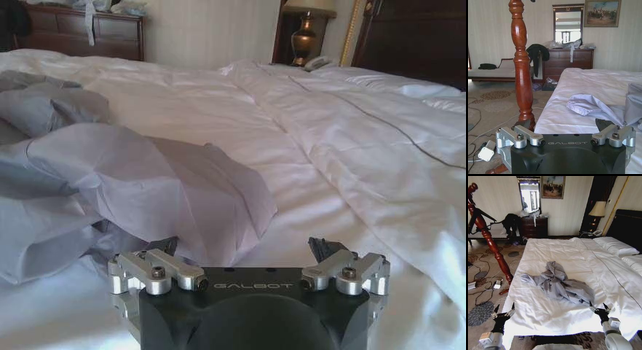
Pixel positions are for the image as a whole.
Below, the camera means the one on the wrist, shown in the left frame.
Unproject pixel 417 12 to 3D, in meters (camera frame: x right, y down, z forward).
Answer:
(1.025, -0.898, 1.537)

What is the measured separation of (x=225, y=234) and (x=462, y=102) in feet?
3.503

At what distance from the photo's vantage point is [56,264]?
0.770 ft

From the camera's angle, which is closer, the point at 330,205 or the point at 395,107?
the point at 330,205

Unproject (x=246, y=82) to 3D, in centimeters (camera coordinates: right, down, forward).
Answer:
(6.9, -38.5, 114.6)

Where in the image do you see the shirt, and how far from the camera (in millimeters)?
(145,190), 223 millimeters

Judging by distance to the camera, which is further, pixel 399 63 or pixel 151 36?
pixel 151 36

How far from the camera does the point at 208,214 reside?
0.238 meters

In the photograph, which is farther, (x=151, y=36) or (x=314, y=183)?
(x=151, y=36)

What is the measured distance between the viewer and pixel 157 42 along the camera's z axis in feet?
10.960

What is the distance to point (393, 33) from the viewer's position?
170.3 centimetres

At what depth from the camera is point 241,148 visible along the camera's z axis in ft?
1.756

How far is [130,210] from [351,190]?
30.0cm

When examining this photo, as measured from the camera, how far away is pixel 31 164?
10.11 inches

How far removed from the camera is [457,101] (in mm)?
937

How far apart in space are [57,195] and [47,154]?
0.046 meters

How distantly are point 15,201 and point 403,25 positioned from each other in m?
2.046

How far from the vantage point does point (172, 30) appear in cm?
331.8
